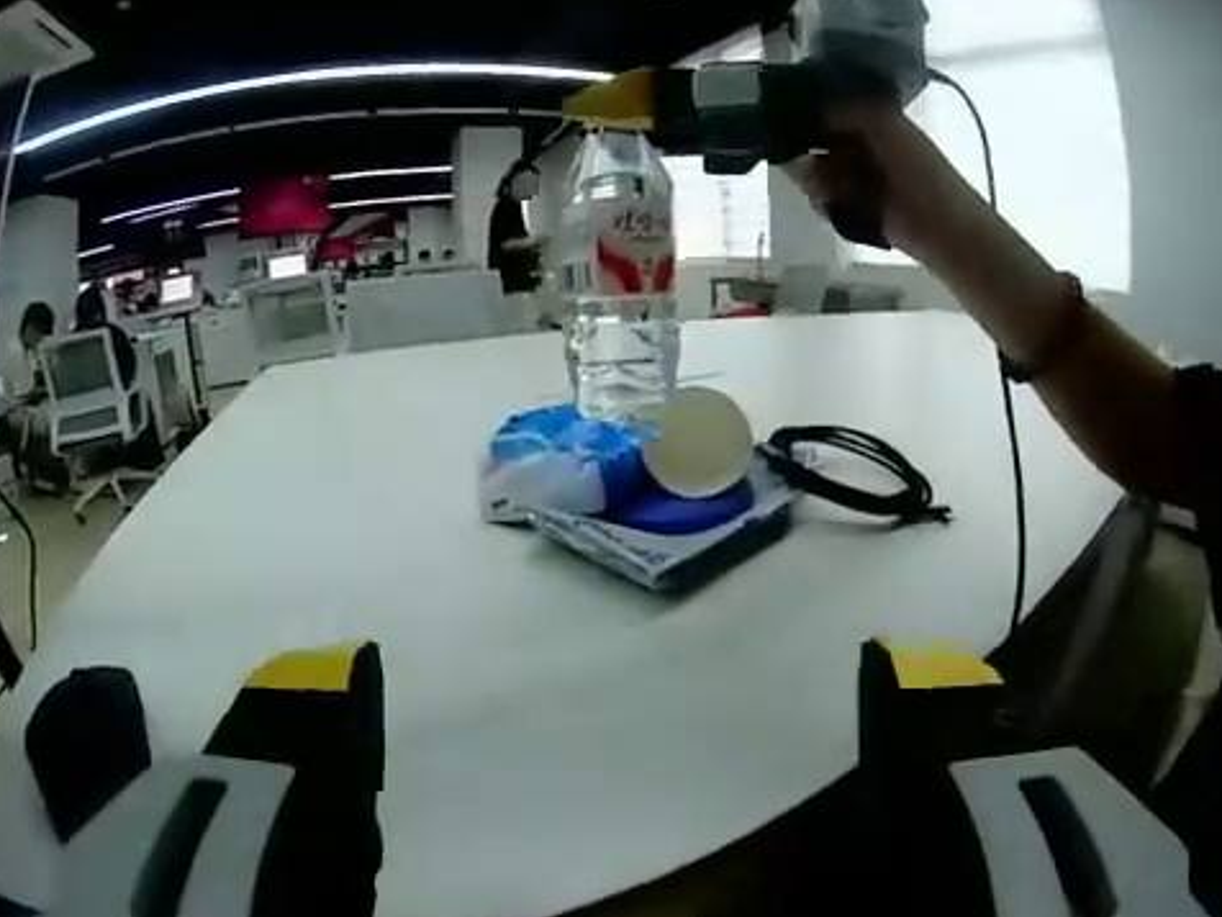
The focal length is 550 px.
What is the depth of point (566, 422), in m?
0.380
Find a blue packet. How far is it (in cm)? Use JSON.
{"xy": [568, 463], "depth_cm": 32.0}
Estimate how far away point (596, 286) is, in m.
0.248
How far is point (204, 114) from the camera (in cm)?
330.2
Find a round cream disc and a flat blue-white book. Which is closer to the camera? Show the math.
Round cream disc: pixel (702, 437), depth: about 34.8 cm
Flat blue-white book: pixel (658, 540), depth: about 29.6 cm
Compare the depths: 29.6 < 34.8
Closer to the camera: flat blue-white book
